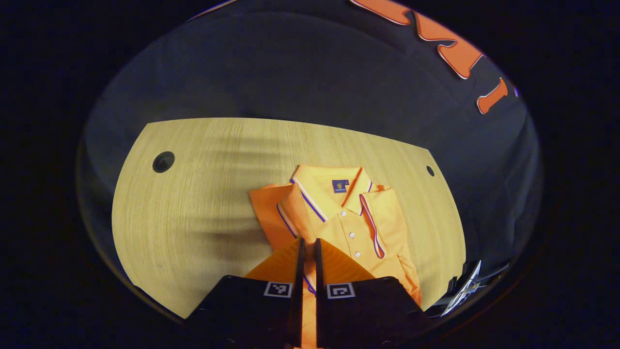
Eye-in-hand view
How far away from the viewer does the orange polo shirt located at [355, 228] sit?
=> Around 28.1 cm.
Tell me the distance between the wooden table located at [193, 204] and the orange polo shirt located at [355, 228].
=> They're about 30.9 cm apart.
how far away is pixel [288, 219] from the camera in this shot
=> I'd estimate 16.0 cm.
hey which is further back, pixel [270, 128] or the wooden table located at [193, 204]
=> Pixel [270, 128] is deeper.
Where along the depth axis is pixel [351, 133], counting from the camera?
=> It's about 46.3 cm away.
How far back from the lens is pixel [305, 132]?
=> It's 39.8 cm away.
What depth would a depth sensor at the camera report for pixel [284, 169]?
=> Pixel [284, 169] sits about 31.5 cm away.
